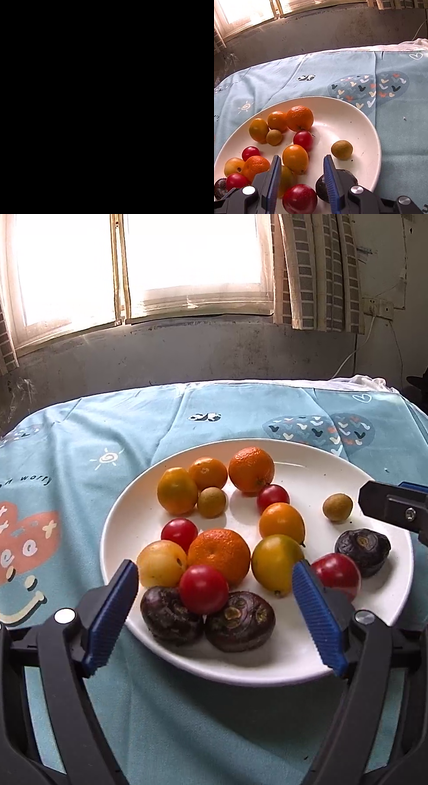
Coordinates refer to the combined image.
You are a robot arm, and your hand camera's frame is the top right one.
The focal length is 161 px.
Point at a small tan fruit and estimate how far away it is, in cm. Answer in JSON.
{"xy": [341, 149], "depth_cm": 20.1}
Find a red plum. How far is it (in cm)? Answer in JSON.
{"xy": [300, 200], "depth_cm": 14.9}
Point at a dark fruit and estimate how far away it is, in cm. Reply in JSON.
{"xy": [321, 189], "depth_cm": 16.5}
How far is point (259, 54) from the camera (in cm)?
105.0
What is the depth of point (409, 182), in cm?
15.2
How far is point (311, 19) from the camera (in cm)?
83.2
